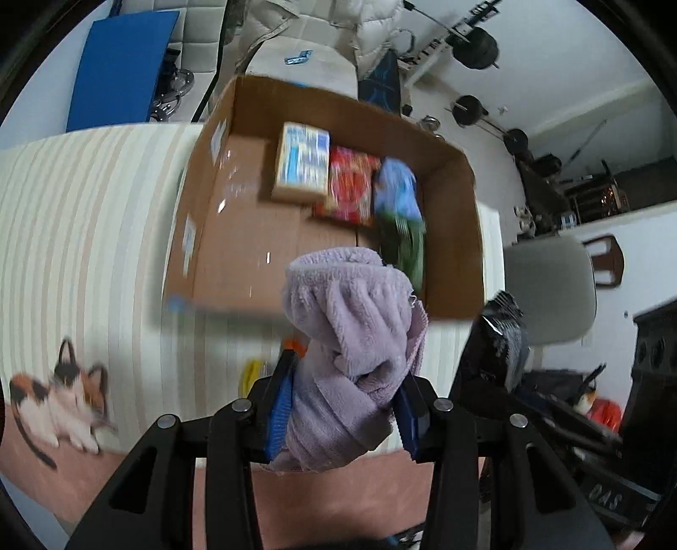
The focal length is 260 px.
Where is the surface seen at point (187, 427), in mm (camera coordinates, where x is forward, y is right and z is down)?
(65, -50, 46)

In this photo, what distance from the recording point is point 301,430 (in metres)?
0.09

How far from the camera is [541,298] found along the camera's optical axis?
0.73m

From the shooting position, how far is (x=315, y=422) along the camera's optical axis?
0.09 meters

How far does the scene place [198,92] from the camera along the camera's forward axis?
535 mm

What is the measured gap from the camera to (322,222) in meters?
0.33

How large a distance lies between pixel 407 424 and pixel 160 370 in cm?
28.6

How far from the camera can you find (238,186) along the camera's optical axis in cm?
28.7

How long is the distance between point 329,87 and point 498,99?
1.91m

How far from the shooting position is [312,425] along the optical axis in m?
0.09

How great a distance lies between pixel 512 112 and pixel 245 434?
2.81 m

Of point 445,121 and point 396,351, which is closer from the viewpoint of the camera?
point 396,351

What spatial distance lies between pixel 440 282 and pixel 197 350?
0.33m

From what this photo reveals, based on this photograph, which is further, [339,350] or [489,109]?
[489,109]

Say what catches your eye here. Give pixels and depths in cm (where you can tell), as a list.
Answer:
- blue-green bag (402, 212): 32.9 cm
- open cardboard box (254, 237): 29.0 cm
- red pack (351, 186): 33.9 cm
- pale blue-printed pack (303, 163): 28.8 cm
- grey chair (550, 288): 69.1 cm
- striped mat (85, 237)

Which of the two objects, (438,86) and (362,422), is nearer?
(362,422)

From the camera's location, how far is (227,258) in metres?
0.27

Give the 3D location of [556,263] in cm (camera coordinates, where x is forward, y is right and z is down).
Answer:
(66.2, 74.1, -8.4)
